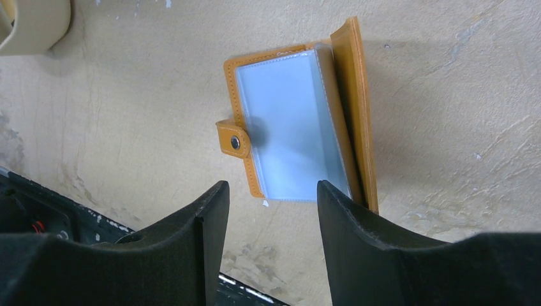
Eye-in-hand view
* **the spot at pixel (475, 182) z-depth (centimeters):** 16
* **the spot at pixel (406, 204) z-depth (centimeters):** 18
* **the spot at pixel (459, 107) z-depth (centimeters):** 15
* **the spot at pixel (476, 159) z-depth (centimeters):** 15
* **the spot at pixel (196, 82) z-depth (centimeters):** 21
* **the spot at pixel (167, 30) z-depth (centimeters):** 20
